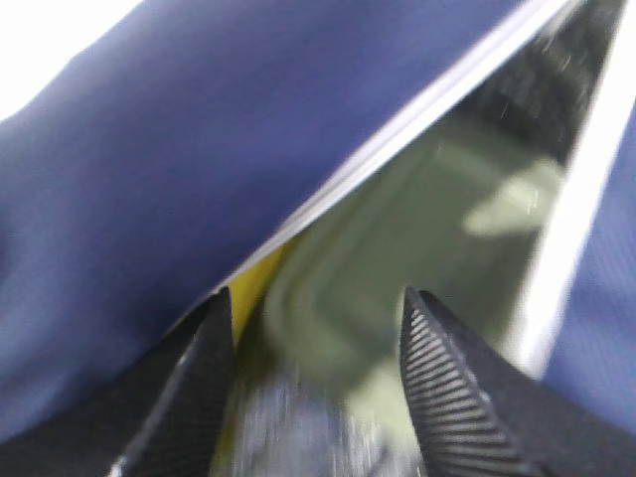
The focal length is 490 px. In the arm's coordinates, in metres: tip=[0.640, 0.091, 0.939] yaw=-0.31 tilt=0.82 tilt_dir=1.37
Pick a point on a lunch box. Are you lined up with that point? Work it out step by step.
Lunch box: at (378, 288)
Going straight down, the gripper lands at: (343, 369)
Error right in the image ≈ 0.020 m
Error up in the image ≈ 0.039 m
Image right, in the arm's axes = (cos(yaw), sin(yaw)) = (cos(-0.31), sin(-0.31)) = (0.952, -0.305)
Image up, in the arm's axes = (-sin(yaw), cos(yaw)) = (0.305, 0.952)
Move = error right · image right + error up · image up = 0.020 · (0.952, -0.305) + 0.039 · (0.305, 0.952) = (0.031, 0.031) m
New position = tip + move = (0.640, 0.091) + (0.031, 0.031) = (0.671, 0.122) m
Distance to move = √(0.031² + 0.031²) = 0.044 m
Lined up (within 0.02 m)? 0.044 ≥ 0.02, so no
